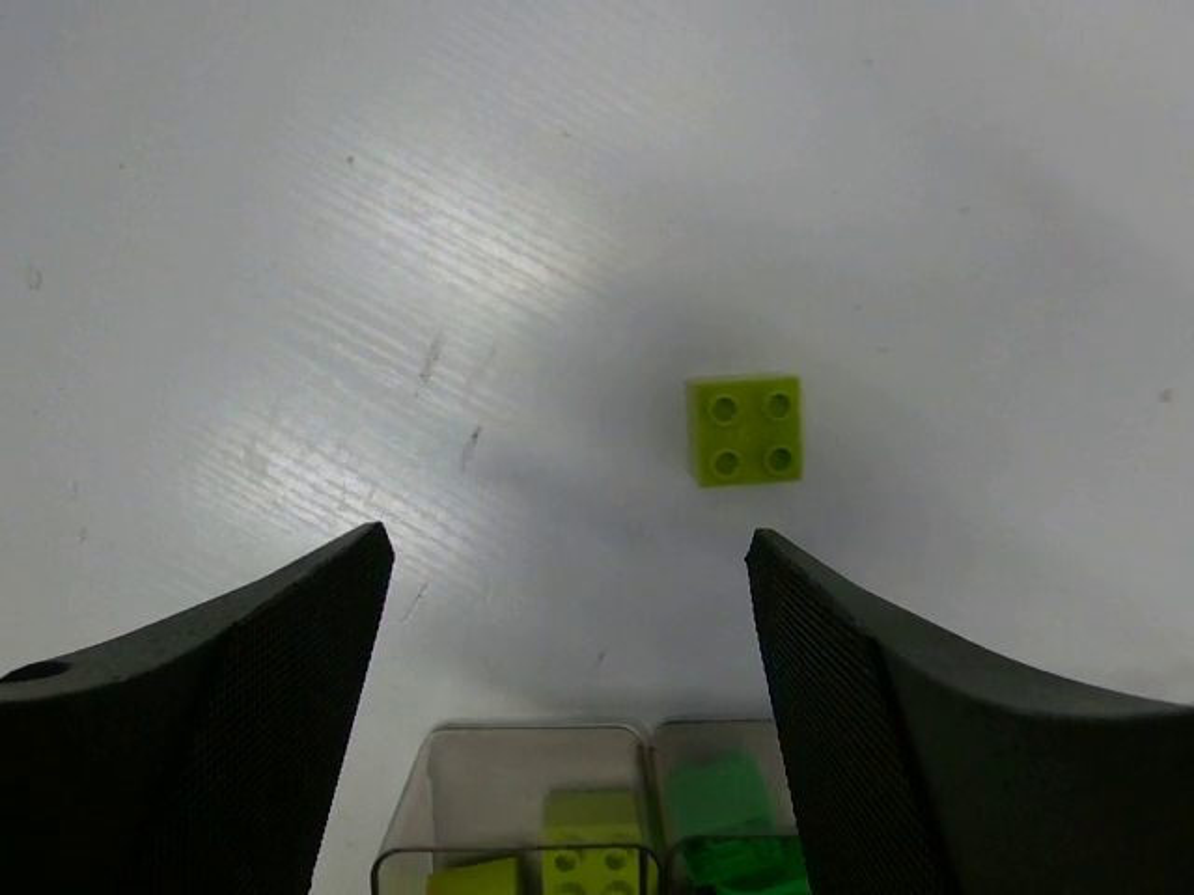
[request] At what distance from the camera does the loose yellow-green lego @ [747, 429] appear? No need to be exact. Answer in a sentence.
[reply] The loose yellow-green lego @ [747, 429] is at a depth of 21 centimeters.
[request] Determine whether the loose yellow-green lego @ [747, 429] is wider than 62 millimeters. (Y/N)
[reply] N
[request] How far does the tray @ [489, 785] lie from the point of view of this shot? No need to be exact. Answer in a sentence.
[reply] Seen from the camera, the tray @ [489, 785] lies at a depth of 25 centimeters.
